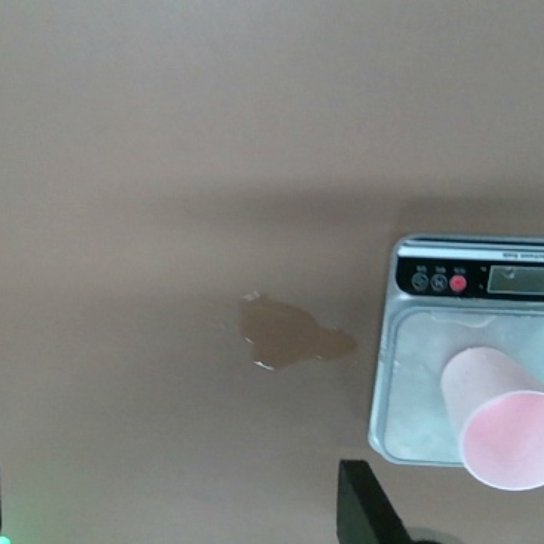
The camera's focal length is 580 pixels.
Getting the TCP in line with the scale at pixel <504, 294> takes 23.8 cm to the right and 0.8 cm up.
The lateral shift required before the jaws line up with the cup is 21.1 cm to the right.
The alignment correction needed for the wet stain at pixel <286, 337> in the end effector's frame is 7.7 cm to the right and 3.6 cm down.
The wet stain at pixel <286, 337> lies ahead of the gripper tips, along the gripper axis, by 32.7 cm.
